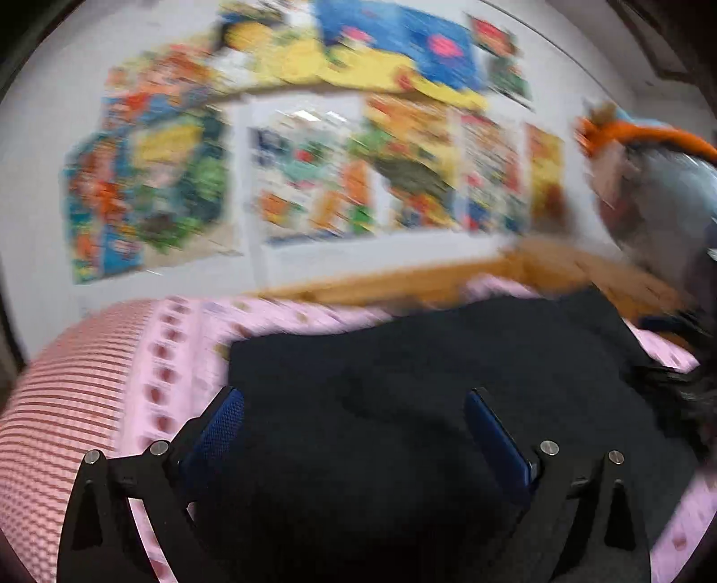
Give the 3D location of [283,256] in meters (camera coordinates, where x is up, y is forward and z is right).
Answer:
(0.128, 0.604, -0.159)

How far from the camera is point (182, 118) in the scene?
41.1 centimetres

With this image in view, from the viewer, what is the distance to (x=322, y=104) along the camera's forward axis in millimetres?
496

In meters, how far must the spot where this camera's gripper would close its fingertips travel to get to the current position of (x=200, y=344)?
0.202

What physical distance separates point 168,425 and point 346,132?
63.3 centimetres

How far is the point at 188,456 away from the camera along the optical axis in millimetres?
65

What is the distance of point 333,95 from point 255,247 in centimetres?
39.9

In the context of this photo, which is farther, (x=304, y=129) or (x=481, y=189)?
(x=481, y=189)

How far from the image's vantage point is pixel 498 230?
752 millimetres

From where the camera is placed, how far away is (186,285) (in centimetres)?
55.2

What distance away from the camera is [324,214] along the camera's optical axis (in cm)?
59.7

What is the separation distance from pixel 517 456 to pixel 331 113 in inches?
26.48

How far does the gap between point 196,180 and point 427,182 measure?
55.0 cm

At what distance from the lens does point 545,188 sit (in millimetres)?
756

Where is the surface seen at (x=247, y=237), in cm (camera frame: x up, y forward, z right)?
(16.8, 56.4, -23.6)

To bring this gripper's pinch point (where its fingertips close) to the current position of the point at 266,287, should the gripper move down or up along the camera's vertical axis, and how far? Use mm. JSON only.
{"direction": "up", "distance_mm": 94}

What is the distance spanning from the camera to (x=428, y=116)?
0.568 m

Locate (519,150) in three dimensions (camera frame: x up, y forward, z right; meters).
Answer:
(0.529, 0.676, 0.536)

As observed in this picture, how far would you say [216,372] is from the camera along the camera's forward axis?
0.243 metres

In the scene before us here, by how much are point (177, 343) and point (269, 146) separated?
1.552 ft

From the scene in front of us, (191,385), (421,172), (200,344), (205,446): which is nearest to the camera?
(205,446)

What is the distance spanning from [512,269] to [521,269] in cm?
3.3

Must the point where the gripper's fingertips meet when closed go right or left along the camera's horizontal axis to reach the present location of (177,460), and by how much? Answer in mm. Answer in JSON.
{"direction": "left", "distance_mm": 52}

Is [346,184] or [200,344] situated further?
[346,184]

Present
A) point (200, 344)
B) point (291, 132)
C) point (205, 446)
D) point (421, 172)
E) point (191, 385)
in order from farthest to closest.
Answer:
1. point (421, 172)
2. point (291, 132)
3. point (200, 344)
4. point (191, 385)
5. point (205, 446)

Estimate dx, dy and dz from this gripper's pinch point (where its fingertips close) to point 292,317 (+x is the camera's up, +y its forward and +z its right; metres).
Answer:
(0.030, 0.239, -0.083)

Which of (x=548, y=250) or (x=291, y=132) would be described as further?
(x=548, y=250)
